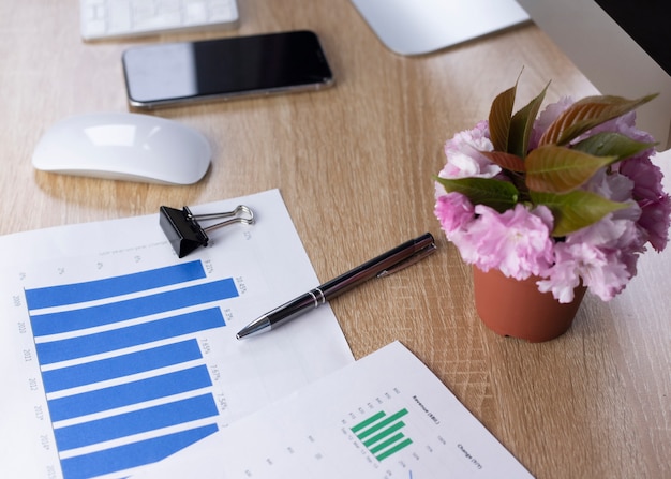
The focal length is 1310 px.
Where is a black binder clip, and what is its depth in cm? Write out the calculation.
Pixel: (191, 227)
Endpoints: (163, 231), (253, 214)
Apparent span = sqrt((253 - 163)^2 + (231 - 214)^2) = 92 px
True span: about 5.4 cm
Distance from the camera = focal length * true span / apparent span = 1310 * 5.4 / 92 = 76.9 cm
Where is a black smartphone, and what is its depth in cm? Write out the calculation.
Pixel: (225, 69)
Endpoints: (124, 75), (326, 60)
Apparent span = sqrt((326 - 124)^2 + (75 - 60)^2) = 203 px
True span: about 13.7 cm
Distance from the camera = focal length * true span / apparent span = 1310 * 13.7 / 203 = 88.4 cm
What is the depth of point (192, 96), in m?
0.87
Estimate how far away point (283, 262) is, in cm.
77.0
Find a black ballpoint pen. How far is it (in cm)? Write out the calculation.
Pixel: (343, 284)
Endpoints: (236, 335), (433, 239)
Apparent span = sqrt((433 - 236)^2 + (335 - 239)^2) = 219 px
True span: about 12.6 cm
Distance from the camera = focal length * true span / apparent span = 1310 * 12.6 / 219 = 75.4 cm
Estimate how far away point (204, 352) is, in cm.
72.2
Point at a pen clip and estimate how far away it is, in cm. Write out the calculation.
Pixel: (409, 260)
Endpoints: (377, 277), (435, 245)
Apparent span = sqrt((435 - 377)^2 + (277 - 245)^2) = 66 px
True span: about 3.9 cm
Distance from the camera = focal length * true span / apparent span = 1310 * 3.9 / 66 = 77.4 cm
